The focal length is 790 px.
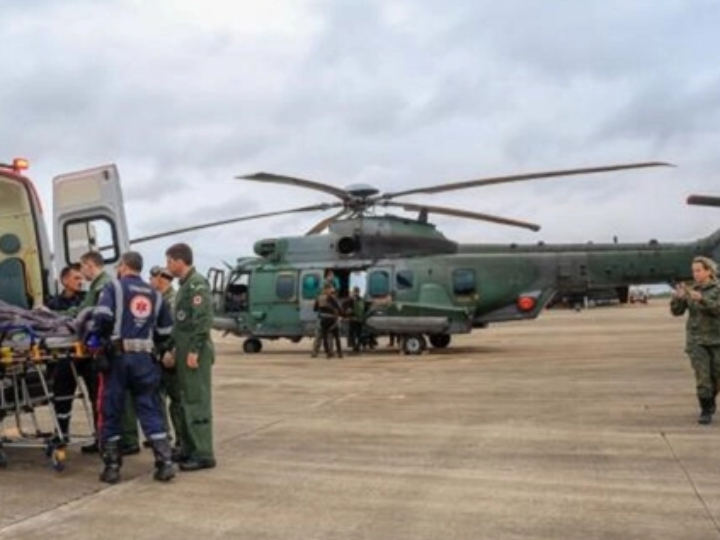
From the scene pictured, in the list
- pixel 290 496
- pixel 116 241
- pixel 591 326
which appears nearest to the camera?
pixel 290 496

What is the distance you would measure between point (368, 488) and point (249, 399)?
4.97 meters

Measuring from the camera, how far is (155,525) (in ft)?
14.5

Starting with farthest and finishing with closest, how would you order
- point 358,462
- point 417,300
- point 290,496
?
point 417,300 > point 358,462 > point 290,496

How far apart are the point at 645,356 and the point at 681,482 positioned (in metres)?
10.0

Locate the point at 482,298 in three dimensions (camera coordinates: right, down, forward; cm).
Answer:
(261, 62, 1721)

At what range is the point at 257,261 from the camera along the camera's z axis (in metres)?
18.6

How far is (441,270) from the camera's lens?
56.6 ft

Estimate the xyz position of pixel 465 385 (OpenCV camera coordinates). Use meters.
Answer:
(1.45, 1.60, 11.08)

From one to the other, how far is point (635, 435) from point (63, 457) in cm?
479

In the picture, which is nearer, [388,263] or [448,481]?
[448,481]

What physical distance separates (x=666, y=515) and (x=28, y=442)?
4.57 meters

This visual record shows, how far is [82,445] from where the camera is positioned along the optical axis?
6630 mm

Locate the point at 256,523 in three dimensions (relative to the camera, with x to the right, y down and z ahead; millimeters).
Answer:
(-585, 1430, 4433)

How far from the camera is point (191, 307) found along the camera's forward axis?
5921mm

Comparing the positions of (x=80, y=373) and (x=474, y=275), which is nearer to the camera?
(x=80, y=373)

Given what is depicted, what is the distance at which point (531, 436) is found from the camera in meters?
7.11

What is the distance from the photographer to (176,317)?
5.95 meters

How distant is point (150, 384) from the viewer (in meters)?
5.60

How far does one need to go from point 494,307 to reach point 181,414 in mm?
12156

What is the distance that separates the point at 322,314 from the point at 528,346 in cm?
541

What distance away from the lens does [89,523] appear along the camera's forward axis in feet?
14.6

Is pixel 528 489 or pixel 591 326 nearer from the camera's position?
pixel 528 489
